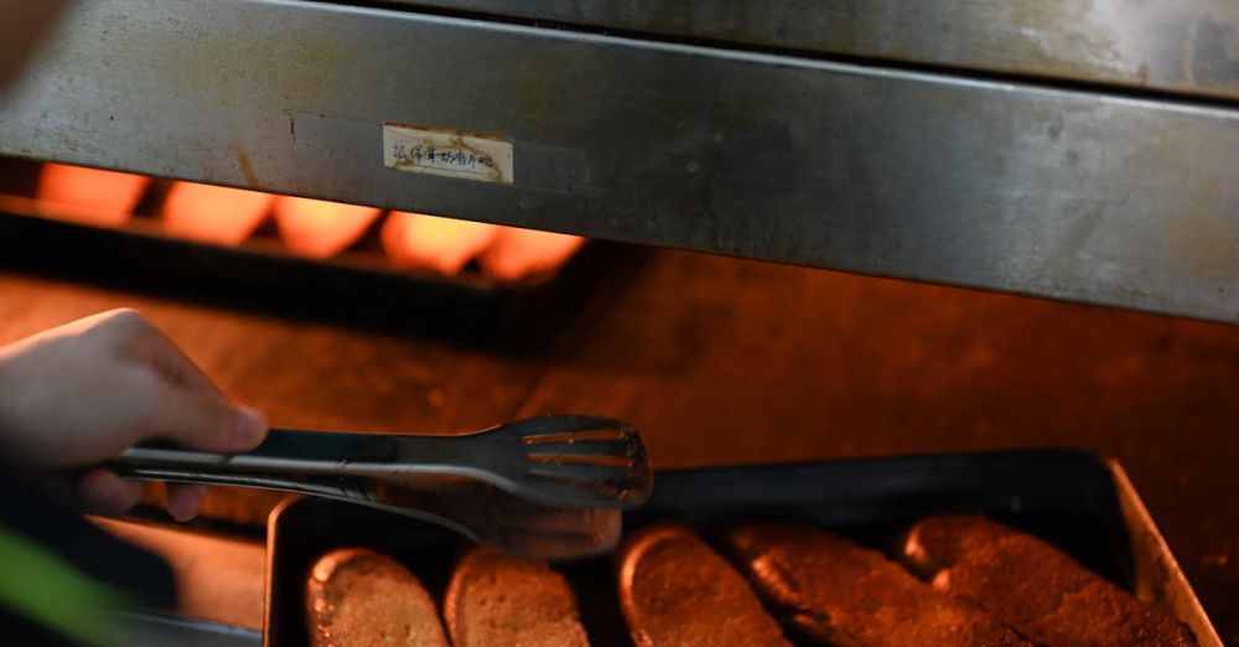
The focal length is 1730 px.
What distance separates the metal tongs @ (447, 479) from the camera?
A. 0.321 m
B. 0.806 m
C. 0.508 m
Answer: B
